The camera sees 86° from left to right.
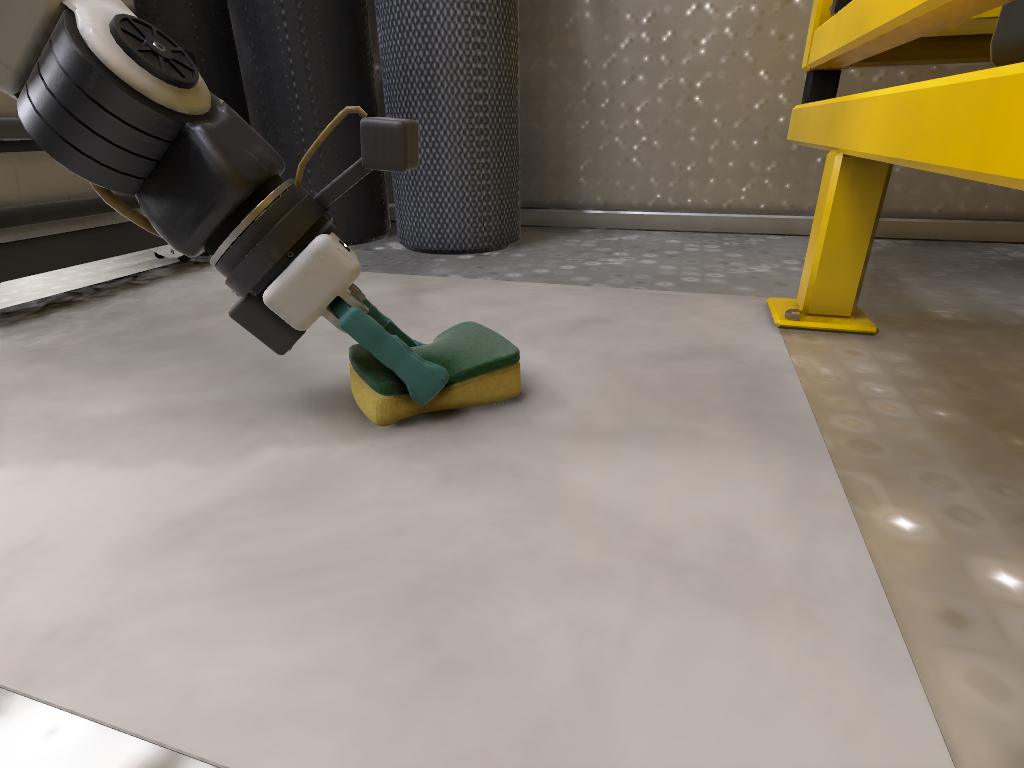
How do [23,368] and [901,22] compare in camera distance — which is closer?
[901,22]

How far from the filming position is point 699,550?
22.5 centimetres

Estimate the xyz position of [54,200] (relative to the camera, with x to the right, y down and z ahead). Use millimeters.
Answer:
(-442, -177, 533)

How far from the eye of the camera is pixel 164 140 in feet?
0.85

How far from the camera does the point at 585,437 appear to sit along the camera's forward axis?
0.31 m

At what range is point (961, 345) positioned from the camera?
1.407 feet

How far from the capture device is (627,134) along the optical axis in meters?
0.88

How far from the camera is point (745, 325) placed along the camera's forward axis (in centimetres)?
47.4

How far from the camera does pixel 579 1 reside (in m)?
0.83

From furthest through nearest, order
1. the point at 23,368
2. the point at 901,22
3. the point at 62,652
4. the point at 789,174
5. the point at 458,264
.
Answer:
1. the point at 789,174
2. the point at 458,264
3. the point at 23,368
4. the point at 901,22
5. the point at 62,652

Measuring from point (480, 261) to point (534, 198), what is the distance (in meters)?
0.31

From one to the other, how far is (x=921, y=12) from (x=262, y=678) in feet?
1.44

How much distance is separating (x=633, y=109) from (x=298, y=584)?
34.38 inches

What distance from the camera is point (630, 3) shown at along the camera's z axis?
0.81m

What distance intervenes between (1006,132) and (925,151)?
7.2cm

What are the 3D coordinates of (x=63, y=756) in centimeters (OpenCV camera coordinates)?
(-12.6, 10.5, 15.5)

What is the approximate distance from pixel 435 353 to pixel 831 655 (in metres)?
0.24

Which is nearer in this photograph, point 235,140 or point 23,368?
point 235,140

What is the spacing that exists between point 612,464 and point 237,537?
17.7 cm

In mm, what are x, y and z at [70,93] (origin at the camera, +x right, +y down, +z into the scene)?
(-188, -124, 235)

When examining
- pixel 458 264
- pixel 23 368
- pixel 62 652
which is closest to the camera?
pixel 62 652

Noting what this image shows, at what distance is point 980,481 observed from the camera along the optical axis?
267 mm

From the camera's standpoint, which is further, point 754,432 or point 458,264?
point 458,264
